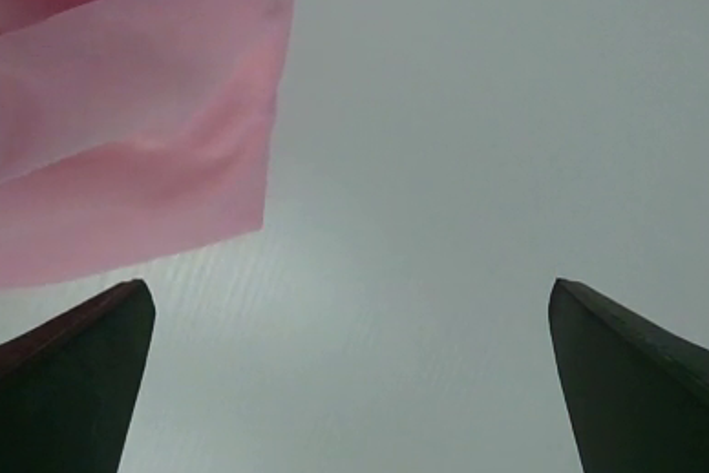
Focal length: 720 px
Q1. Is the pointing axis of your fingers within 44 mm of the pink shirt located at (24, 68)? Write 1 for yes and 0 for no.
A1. 0

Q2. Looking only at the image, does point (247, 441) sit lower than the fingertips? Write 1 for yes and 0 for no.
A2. 1.

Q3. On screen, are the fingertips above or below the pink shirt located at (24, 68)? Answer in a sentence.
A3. The fingertips appear below the pink shirt located at (24, 68) in the photo.

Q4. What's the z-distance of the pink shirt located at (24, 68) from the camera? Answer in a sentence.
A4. It's 195 mm away.

